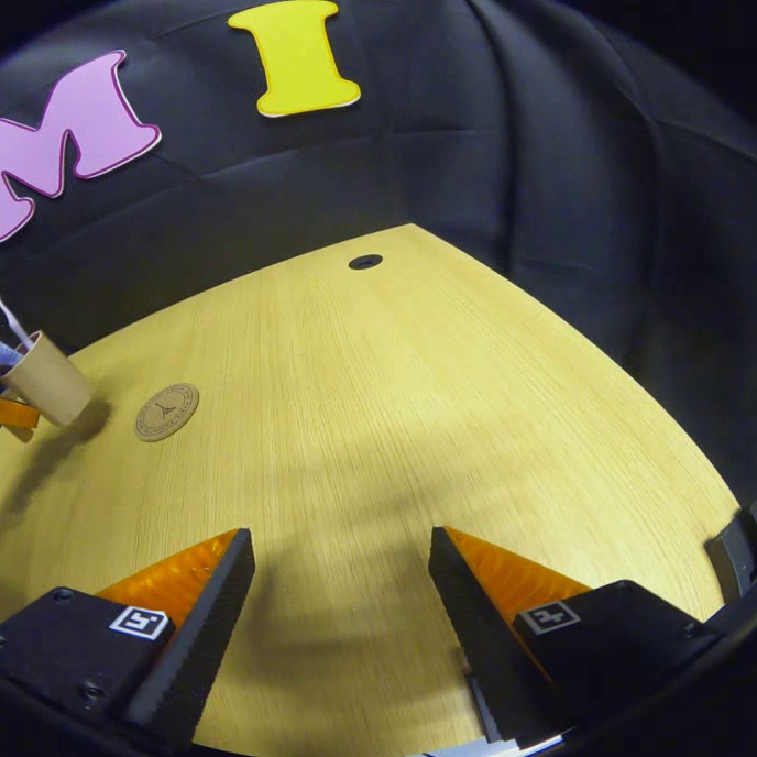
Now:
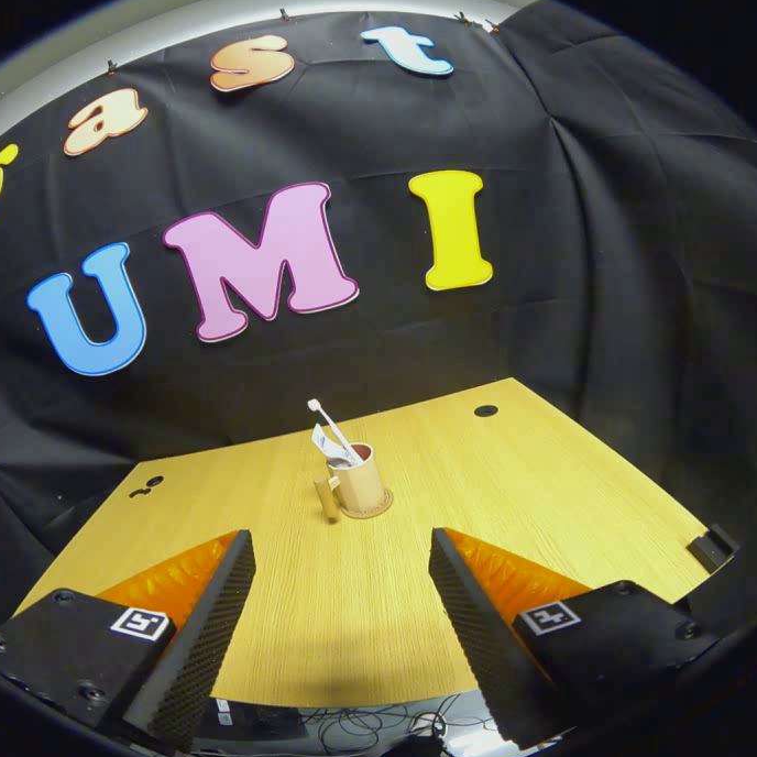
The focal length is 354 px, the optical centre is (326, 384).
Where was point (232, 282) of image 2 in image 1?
[13, 171]
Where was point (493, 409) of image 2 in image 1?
[376, 260]
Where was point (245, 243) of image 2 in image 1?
[26, 130]
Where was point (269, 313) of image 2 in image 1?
[54, 189]
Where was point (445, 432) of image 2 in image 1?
[301, 297]
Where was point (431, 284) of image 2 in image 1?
[266, 110]
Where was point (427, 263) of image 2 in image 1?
[258, 91]
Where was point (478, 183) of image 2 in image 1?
[330, 8]
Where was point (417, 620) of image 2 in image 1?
hidden
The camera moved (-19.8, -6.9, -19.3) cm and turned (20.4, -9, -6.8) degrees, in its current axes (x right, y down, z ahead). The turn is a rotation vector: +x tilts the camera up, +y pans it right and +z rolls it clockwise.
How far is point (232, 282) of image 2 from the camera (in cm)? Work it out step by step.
Match in image 1: (13, 171)
Lens distortion: too large to triangulate
Depth ≈ 66.8 cm
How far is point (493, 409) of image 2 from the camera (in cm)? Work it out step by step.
Match in image 1: (376, 260)
Lens distortion: too large to triangulate
Depth ≈ 70.6 cm
